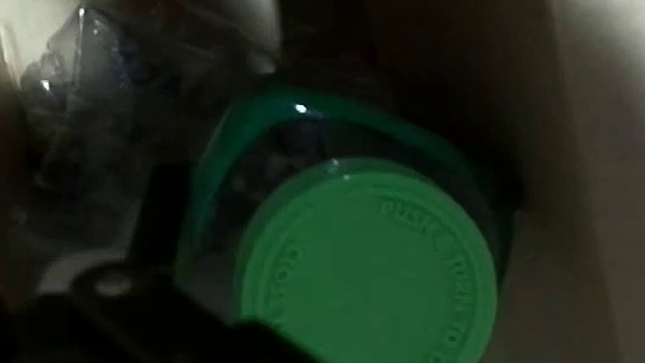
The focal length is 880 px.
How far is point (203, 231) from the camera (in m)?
0.209
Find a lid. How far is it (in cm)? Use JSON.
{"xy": [364, 272], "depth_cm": 18.9}
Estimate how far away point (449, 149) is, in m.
0.214
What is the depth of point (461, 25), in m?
0.248
